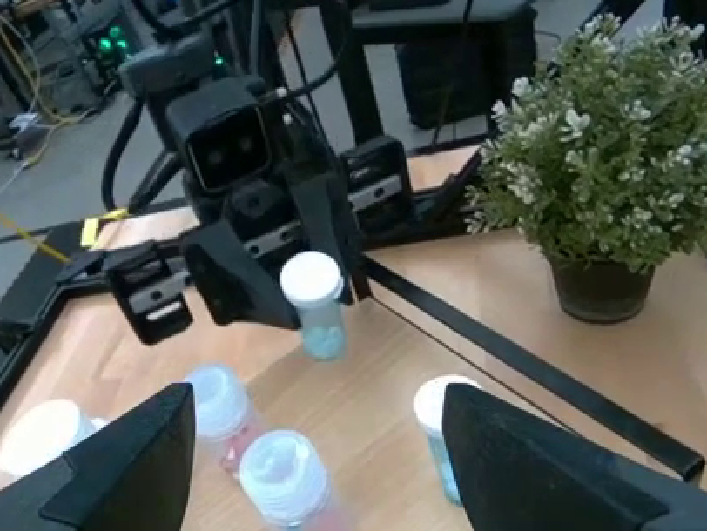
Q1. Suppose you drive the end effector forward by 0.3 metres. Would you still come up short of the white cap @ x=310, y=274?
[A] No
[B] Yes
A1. [A] No

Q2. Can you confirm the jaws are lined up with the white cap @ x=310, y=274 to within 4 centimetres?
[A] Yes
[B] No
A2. [A] Yes

